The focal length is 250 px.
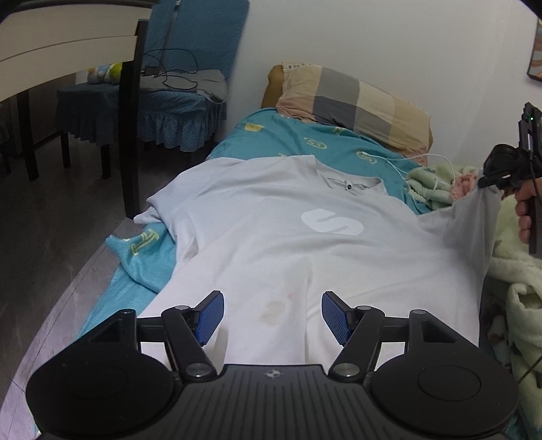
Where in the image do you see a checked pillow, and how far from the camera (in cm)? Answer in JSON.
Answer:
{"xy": [349, 102], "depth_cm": 86.6}

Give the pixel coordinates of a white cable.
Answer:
(433, 154)

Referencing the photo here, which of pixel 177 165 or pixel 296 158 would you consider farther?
pixel 177 165

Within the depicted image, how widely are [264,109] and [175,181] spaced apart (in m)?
0.643

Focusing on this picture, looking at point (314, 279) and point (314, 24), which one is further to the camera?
point (314, 24)

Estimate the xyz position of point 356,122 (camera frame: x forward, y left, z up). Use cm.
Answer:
(86.4, -31.7, 43.7)

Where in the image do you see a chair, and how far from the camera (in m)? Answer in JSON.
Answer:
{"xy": [163, 102], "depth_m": 0.780}

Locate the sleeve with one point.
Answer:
(474, 223)

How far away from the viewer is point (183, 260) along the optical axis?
25.9 cm

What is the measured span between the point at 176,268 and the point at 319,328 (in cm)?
16.1

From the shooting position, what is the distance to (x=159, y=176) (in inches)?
42.14

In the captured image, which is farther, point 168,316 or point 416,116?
point 416,116

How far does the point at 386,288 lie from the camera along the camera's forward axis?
1.008 feet

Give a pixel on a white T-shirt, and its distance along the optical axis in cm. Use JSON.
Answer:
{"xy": [278, 244], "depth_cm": 33.3}

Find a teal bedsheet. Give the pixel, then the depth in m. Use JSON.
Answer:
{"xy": [298, 142], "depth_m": 0.644}

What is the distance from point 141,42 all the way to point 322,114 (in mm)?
667

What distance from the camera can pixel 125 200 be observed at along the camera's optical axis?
797mm

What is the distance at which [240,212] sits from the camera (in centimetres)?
35.9

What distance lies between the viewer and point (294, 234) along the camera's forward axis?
35.8cm

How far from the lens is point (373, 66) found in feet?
3.047

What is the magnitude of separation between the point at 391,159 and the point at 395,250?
58.9 cm

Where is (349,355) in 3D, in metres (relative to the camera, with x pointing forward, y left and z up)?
(0.066, -0.022, -0.035)

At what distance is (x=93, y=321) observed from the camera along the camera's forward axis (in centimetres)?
21.5
